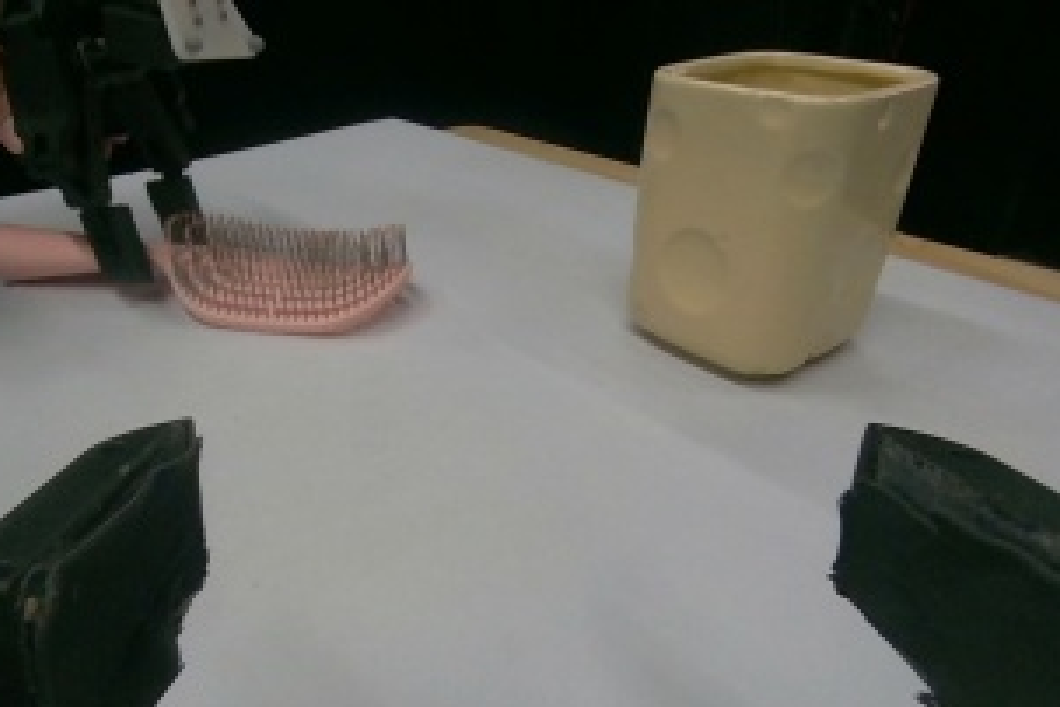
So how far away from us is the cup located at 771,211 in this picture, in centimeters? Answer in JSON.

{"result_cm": 26.5}

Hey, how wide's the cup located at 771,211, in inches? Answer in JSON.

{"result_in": 3.9}

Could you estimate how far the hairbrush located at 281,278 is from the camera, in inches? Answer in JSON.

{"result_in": 14.4}

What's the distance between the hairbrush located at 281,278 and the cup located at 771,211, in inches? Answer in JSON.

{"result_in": 8.6}

